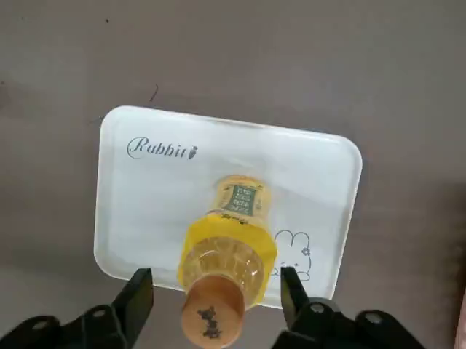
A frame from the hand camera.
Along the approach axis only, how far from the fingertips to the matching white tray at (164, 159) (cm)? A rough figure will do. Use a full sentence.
The approach depth from the fingertips to the matching white tray at (164, 159) is about 19 centimeters.
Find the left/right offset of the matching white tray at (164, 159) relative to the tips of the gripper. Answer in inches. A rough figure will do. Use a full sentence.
Compared with the fingertips, the matching white tray at (164, 159) sits off to the side by 3 inches to the left.
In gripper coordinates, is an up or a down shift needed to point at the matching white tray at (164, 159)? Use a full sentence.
For pointing at the matching white tray at (164, 159), the required vertical shift in the tool frame is up.
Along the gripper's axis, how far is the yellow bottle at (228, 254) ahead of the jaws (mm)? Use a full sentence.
The approach depth from the fingertips to the yellow bottle at (228, 254) is about 6 millimeters.
